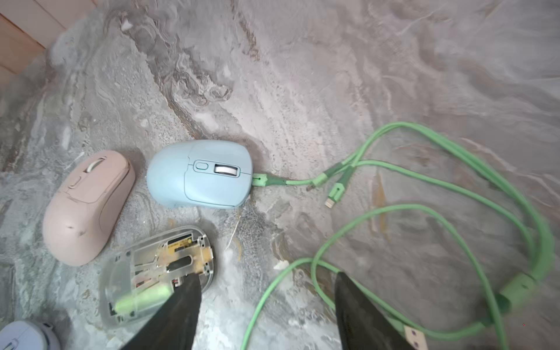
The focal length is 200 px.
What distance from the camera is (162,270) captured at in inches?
6.27

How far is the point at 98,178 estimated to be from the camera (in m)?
0.187

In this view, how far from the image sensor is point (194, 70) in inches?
9.64

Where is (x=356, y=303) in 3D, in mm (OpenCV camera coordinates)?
(33, 46, 73)

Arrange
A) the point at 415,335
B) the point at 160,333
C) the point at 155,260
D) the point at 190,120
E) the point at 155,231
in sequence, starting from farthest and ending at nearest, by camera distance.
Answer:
the point at 190,120
the point at 155,231
the point at 155,260
the point at 415,335
the point at 160,333

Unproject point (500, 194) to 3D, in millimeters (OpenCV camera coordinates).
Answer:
(179, 16, 151)

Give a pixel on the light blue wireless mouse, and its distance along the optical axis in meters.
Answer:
(200, 174), 0.169 meters

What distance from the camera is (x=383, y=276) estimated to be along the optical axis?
0.149 meters

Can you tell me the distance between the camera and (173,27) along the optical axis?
276 mm

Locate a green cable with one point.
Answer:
(270,181)

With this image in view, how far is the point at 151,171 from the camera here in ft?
0.586

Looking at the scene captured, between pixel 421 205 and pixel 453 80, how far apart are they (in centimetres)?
11.9

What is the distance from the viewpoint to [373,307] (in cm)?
7.0

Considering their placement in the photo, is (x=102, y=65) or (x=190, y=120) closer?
(x=190, y=120)

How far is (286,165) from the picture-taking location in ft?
0.619

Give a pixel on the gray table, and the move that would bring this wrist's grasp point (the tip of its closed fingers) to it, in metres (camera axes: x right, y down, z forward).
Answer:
[302,76], offset (0.037, -0.149, 0.118)

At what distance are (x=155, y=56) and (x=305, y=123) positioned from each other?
0.743 ft

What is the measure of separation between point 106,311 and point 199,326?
0.080 m

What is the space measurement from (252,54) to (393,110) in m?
0.165

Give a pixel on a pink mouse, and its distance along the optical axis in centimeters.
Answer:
[87,208], 17.7 centimeters

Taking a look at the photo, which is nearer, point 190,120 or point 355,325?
point 355,325
